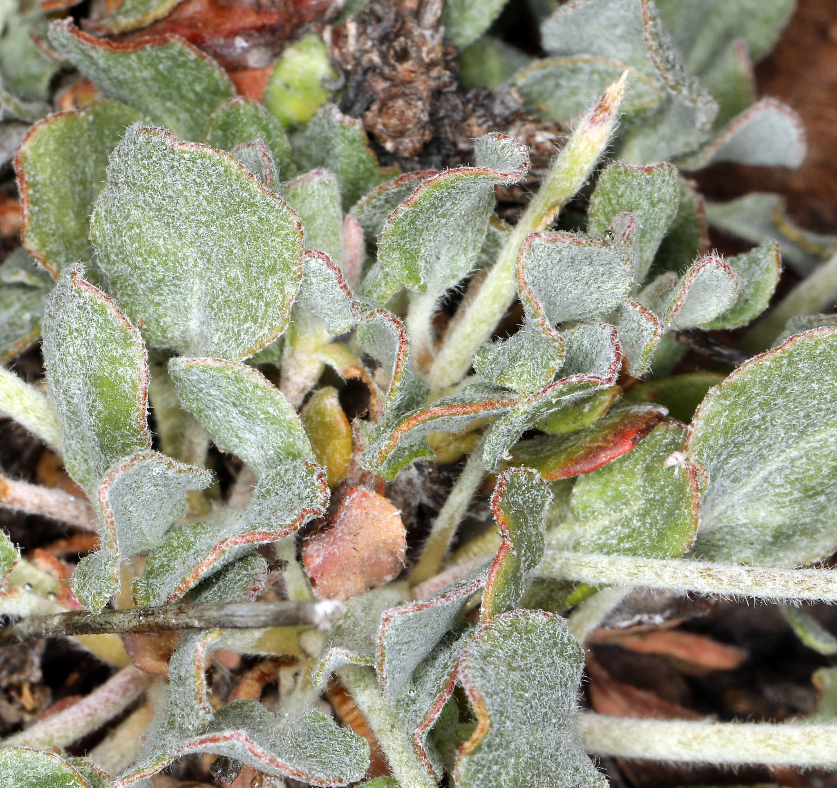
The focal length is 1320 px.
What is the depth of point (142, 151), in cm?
7.3
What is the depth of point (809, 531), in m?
0.079
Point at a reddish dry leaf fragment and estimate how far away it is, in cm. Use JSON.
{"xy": [686, 648], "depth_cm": 9.4}
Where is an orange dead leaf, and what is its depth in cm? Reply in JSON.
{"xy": [356, 547], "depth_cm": 7.6}
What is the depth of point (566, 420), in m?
0.077
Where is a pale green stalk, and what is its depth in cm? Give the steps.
Location: (529, 222)
Endpoints: (436, 388), (627, 74)
Size in the image = sqrt((627 - 436)^2 + (388 - 74)^2) = 368 px
Physical size: about 2.2 cm
Depth = focal length * physical size / size in the image = 1320 * 2.2 / 368 = 7.9 cm
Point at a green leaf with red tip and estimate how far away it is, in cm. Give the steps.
Location: (196, 246)
Endpoints: (119, 144), (269, 342)
Size in the image = sqrt((269 - 119)^2 + (342 - 144)^2) = 248 px
Physical size: about 1.4 cm
Depth = focal length * physical size / size in the image = 1320 * 1.4 / 248 = 7.5 cm
